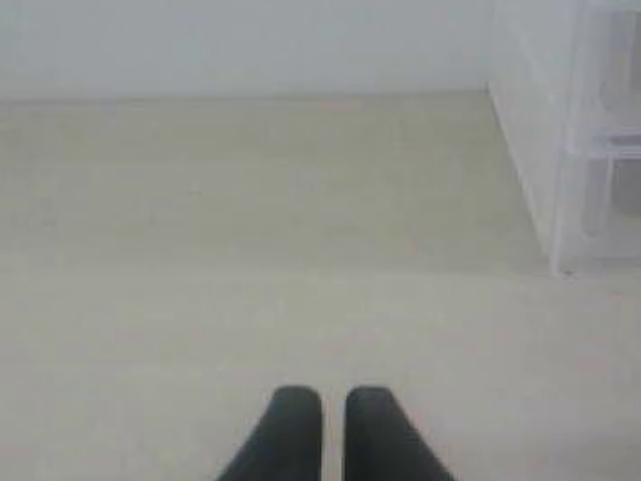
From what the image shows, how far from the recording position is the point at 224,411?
0.398m

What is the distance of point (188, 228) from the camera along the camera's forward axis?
0.533 m

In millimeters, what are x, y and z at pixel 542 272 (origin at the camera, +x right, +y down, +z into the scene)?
(120, 17, 477)

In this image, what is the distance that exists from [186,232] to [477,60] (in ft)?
0.908

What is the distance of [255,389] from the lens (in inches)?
16.07

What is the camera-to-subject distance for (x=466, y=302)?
45.7cm

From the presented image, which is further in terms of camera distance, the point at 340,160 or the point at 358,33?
the point at 358,33

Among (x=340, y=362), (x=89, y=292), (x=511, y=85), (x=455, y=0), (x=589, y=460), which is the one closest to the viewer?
(x=589, y=460)

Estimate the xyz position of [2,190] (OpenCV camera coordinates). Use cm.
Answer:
(-20.6, -3.2, 58.4)

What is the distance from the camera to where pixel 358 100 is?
682 millimetres

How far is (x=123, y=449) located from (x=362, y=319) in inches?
5.29

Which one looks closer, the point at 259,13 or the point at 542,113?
the point at 542,113

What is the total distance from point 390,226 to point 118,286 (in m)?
0.160

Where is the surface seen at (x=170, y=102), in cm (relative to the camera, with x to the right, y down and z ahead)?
(-11.6, -10.7, 69.5)

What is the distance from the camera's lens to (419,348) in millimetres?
428

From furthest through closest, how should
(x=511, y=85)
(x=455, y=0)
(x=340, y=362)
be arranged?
(x=455, y=0) > (x=511, y=85) > (x=340, y=362)

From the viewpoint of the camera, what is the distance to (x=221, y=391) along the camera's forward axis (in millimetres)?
409

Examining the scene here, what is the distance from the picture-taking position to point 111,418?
1.306 feet

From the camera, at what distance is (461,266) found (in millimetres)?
484

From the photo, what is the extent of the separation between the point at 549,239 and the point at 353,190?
5.39 inches

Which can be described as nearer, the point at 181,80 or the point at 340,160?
the point at 340,160

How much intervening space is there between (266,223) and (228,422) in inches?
6.67

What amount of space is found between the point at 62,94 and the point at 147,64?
0.243ft
